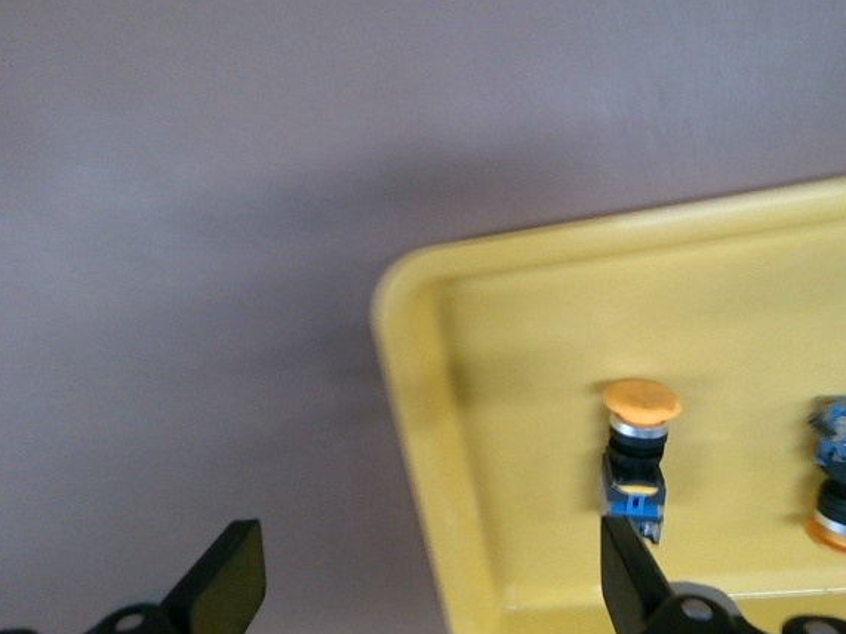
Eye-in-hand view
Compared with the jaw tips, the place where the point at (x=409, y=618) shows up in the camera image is lower.
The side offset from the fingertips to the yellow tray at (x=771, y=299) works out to 16.4 centimeters to the right.
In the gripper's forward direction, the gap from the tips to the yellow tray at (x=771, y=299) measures 13.0 centimeters.
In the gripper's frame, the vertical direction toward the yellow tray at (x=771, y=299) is up.
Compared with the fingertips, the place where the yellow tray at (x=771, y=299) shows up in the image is higher.
